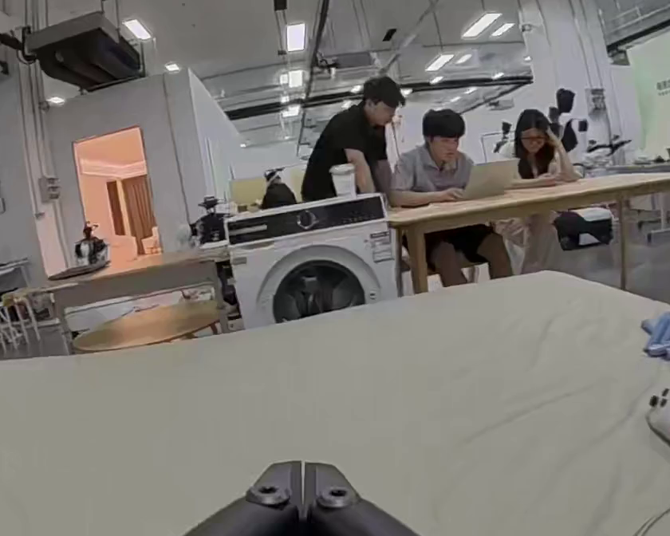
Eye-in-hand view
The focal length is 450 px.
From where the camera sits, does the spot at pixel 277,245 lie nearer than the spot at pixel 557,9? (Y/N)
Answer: Y.
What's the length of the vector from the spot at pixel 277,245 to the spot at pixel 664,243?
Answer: About 4.01m, straight-line.
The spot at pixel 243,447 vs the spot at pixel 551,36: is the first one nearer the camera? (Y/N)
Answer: Y.
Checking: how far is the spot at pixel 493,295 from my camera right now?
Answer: It's roughly 1.11m from the lens.
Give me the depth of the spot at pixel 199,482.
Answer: I'd say 0.49m.
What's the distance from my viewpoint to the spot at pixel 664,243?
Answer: 3.69m, roughly.
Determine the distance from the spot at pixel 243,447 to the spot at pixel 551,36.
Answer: Roughly 7.19m.
